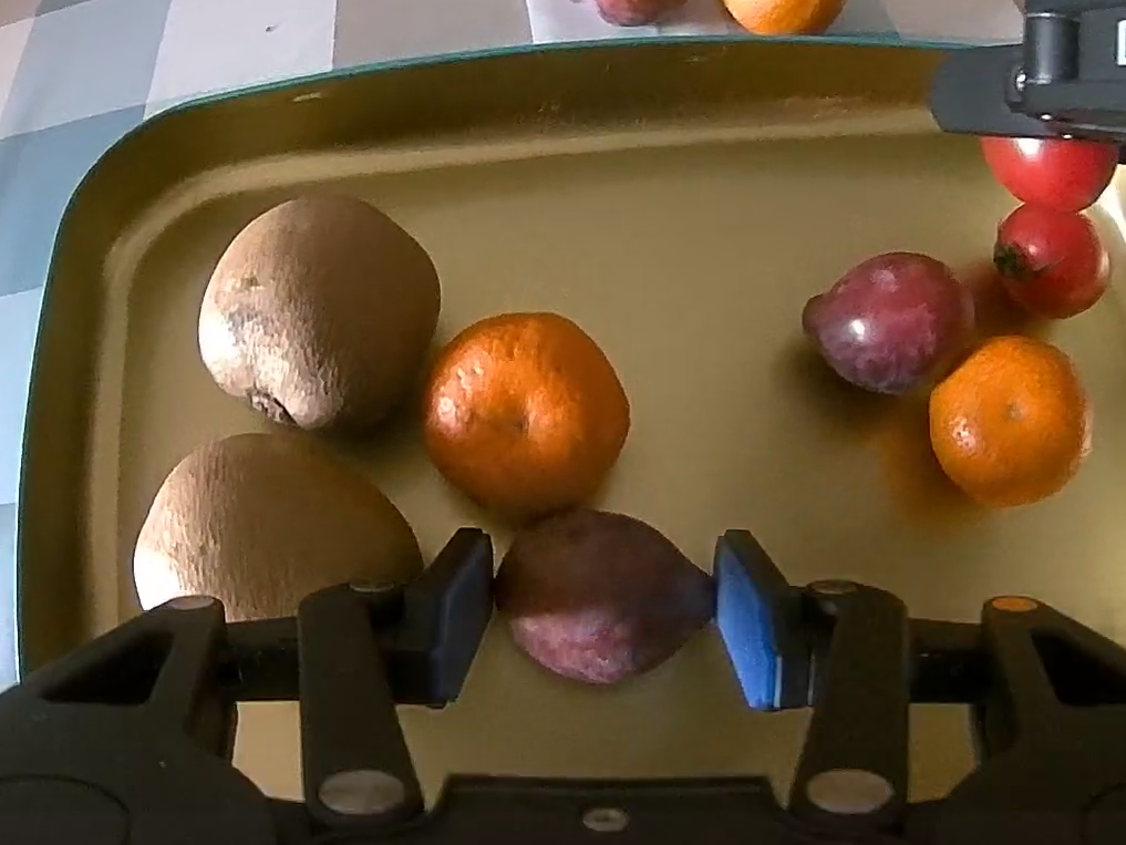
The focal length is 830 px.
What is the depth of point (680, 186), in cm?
21.8
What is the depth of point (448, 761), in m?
0.159
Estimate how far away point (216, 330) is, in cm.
15.4
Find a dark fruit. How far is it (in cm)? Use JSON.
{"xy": [599, 595], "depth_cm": 14.0}
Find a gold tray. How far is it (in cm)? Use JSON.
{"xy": [672, 195], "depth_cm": 21.7}
